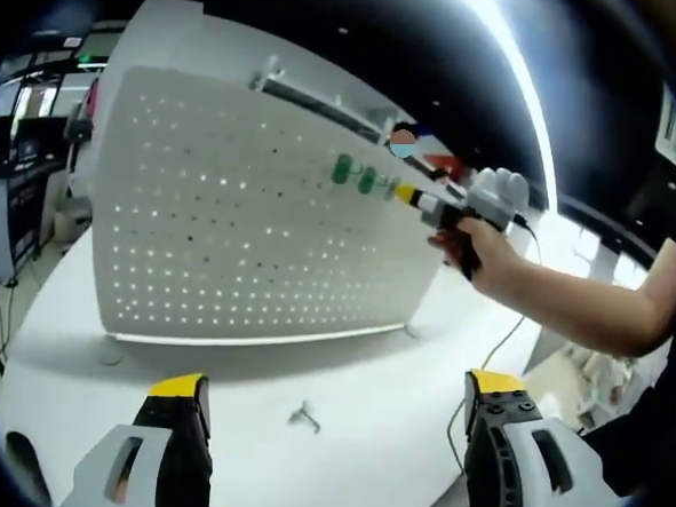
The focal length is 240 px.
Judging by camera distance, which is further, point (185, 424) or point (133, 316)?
point (133, 316)

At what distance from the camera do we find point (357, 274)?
1.475ft

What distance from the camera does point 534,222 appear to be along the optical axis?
3.98 metres

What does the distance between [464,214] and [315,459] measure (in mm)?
356

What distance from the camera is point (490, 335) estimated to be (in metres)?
0.79

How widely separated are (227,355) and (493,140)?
4303 millimetres

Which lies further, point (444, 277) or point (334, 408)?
point (444, 277)

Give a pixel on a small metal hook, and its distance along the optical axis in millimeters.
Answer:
(302, 414), 284 millimeters

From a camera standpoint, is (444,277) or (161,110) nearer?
(161,110)

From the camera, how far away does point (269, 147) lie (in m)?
0.27

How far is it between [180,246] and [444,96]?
11.619 ft

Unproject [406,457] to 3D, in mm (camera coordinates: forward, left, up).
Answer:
(249, -101, -292)

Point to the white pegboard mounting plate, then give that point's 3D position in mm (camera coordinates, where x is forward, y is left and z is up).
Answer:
[251,212], at (293, 110, 53)

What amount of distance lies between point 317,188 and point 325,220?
5.3 cm

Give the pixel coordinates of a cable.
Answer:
(511, 331)

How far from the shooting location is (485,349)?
0.66 m

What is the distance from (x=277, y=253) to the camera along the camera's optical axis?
340mm

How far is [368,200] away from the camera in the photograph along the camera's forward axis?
388 millimetres

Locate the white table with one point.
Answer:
(136, 372)

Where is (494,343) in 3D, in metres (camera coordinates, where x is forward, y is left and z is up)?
(0.738, -0.598, -0.336)

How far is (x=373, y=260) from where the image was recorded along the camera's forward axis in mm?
455
